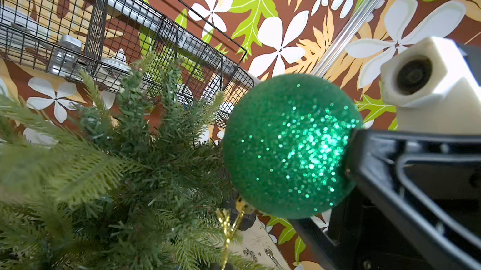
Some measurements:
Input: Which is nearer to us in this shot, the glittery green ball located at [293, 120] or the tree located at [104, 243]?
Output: The glittery green ball.
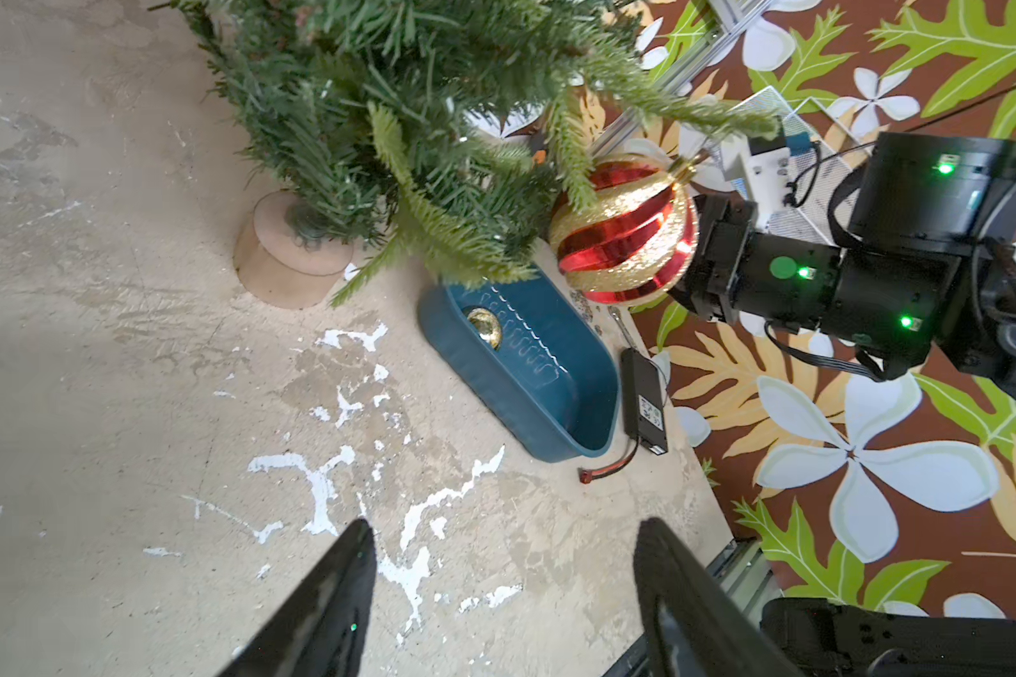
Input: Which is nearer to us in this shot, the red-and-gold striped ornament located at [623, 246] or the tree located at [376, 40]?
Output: The tree.
